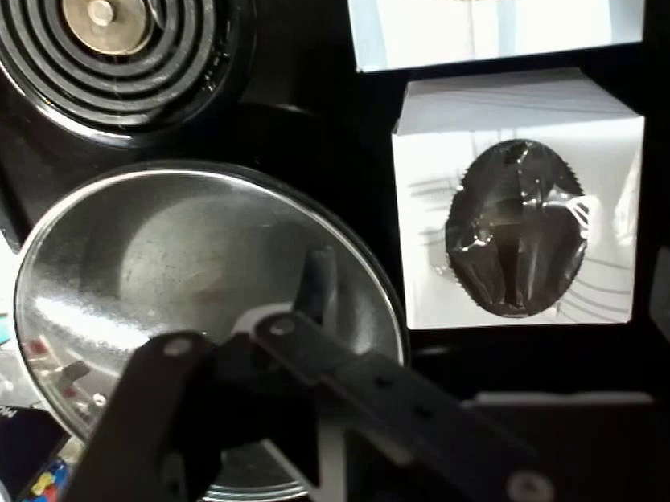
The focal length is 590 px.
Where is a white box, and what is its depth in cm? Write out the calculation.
Location: (548, 107)
Edges: (397, 202), (638, 195)
Apparent size = sqrt((638 - 397)^2 + (202 - 195)^2) = 241 px
True size: about 11.0 cm
Distance = focal length * true size / apparent size = 590 * 11.0 / 241 = 26.9 cm
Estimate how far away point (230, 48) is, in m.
0.39
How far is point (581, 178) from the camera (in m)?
0.27
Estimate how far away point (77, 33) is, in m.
0.38
